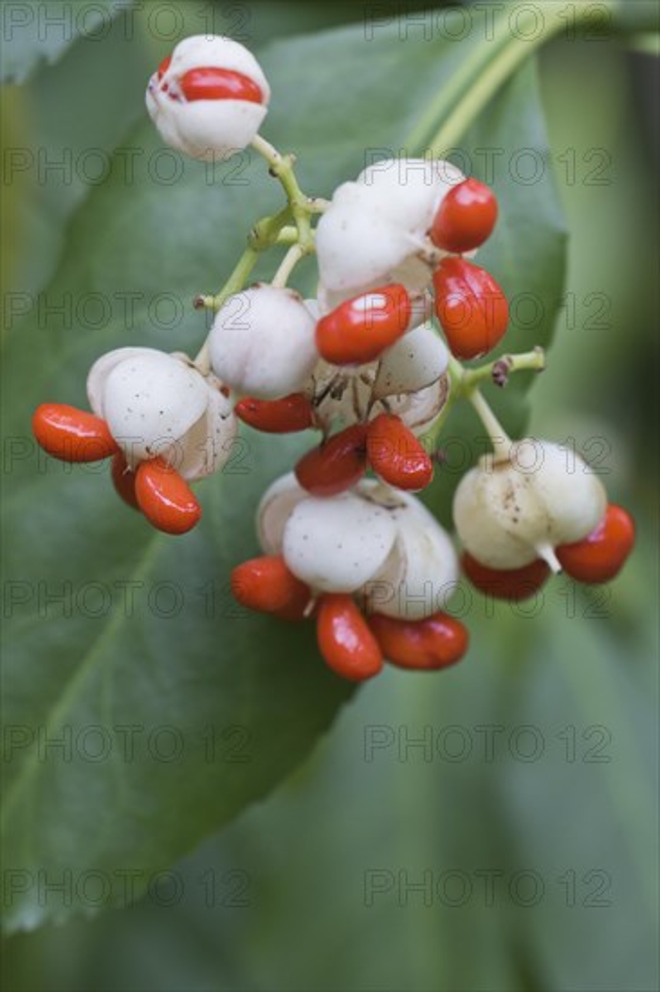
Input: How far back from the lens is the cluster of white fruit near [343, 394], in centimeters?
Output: 15.6 centimeters
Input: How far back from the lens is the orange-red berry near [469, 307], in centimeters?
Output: 14.6 centimeters
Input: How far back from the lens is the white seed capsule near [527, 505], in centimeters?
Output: 16.4 centimeters
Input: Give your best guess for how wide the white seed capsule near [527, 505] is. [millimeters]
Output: 10 millimeters
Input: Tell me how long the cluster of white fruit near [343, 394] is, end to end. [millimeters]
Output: 41 millimeters
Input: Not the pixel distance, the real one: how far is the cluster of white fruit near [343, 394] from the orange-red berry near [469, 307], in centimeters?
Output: 1.3 centimeters
